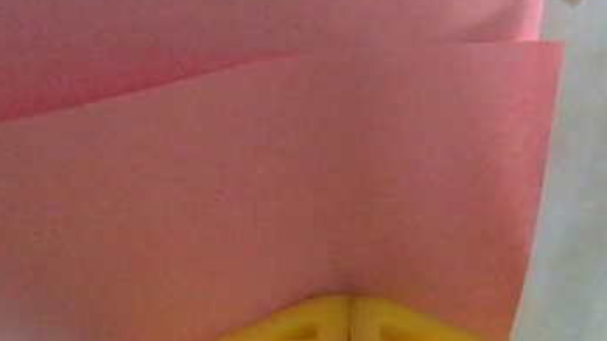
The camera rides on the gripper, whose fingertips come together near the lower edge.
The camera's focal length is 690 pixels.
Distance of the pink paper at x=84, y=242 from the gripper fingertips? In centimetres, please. The pink paper at x=84, y=242 is 4.1 centimetres away.
